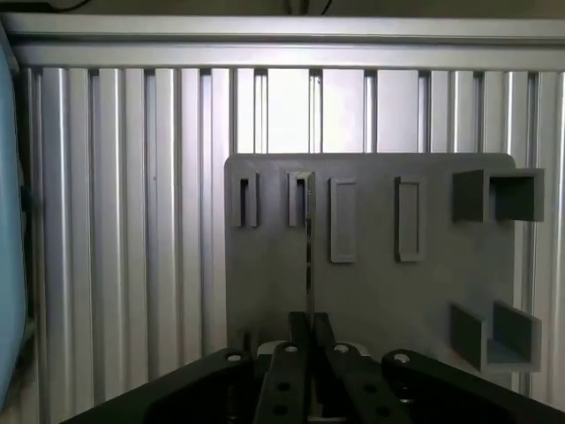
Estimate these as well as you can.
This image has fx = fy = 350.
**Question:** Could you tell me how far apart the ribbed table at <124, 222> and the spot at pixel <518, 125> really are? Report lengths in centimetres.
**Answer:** 29.6 centimetres

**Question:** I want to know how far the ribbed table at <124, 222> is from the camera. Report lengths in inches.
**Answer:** 9.8 inches

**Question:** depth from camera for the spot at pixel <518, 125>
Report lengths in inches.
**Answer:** 9.9 inches

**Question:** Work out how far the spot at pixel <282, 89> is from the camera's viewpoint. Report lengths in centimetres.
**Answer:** 24.9 centimetres

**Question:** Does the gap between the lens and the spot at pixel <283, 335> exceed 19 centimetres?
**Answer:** Yes

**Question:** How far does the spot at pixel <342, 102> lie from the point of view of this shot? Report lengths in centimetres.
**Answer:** 25.0 centimetres

